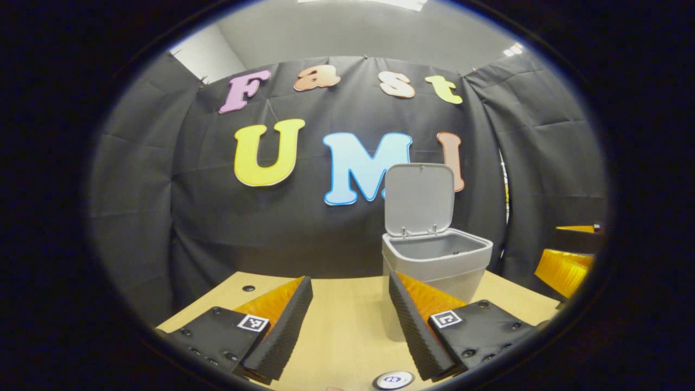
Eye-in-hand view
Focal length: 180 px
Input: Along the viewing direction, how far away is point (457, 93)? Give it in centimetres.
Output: 86 cm
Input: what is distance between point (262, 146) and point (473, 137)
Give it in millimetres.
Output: 1238 mm
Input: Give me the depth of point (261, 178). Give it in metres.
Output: 0.69 m
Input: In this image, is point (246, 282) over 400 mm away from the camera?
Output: yep
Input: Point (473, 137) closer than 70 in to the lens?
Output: yep
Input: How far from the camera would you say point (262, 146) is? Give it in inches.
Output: 28 in
